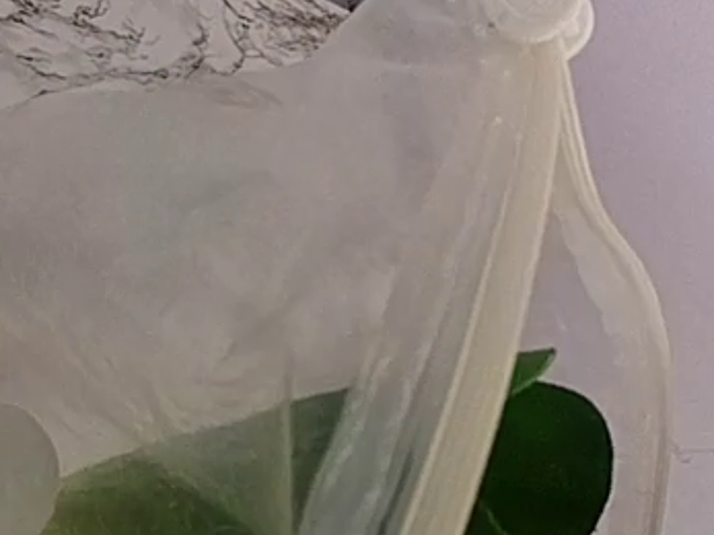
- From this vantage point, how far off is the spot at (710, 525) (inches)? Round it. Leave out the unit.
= 19
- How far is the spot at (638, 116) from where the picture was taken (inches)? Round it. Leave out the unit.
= 21
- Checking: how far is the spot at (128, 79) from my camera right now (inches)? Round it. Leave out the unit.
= 15
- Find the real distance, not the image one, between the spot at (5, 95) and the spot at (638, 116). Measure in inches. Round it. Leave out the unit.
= 18
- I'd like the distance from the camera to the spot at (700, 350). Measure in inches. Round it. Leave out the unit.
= 19
